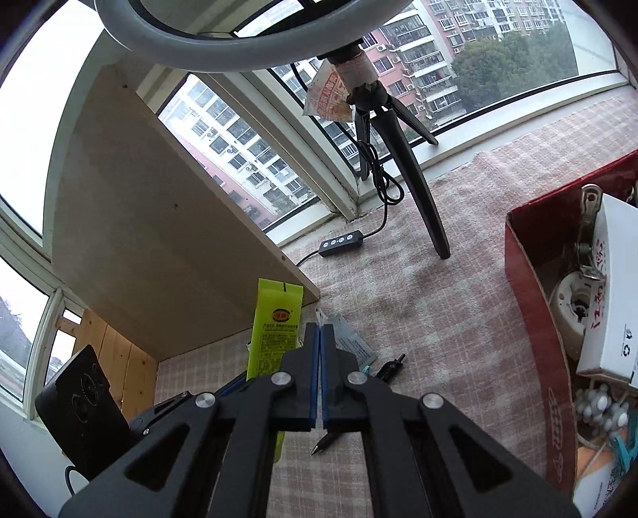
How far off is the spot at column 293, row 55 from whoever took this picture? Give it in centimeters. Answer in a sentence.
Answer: In camera coordinates, the spot at column 293, row 55 has a depth of 12.6 cm.
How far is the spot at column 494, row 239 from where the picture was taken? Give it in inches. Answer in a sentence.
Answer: The distance between the lens and the spot at column 494, row 239 is 8.2 in.
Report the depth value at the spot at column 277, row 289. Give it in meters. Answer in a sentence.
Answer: From where the picture was taken, the spot at column 277, row 289 is about 0.164 m away.
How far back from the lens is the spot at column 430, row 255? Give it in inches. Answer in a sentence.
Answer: In this image, the depth of the spot at column 430, row 255 is roughly 9.8 in.
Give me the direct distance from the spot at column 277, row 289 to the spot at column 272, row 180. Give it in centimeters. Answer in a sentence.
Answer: The real-world distance between the spot at column 277, row 289 and the spot at column 272, row 180 is approximately 26.0 cm.
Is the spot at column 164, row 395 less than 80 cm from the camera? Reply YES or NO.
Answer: YES
